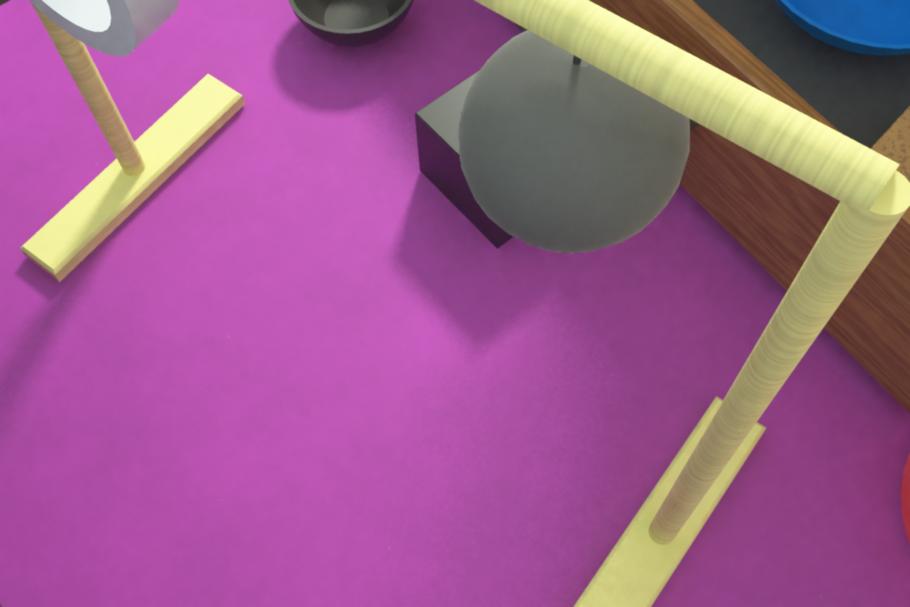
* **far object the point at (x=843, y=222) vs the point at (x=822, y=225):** the point at (x=822, y=225)
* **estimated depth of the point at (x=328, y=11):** 0.67 meters
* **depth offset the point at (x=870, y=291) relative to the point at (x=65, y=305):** -0.09 meters
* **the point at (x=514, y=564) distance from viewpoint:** 0.51 meters
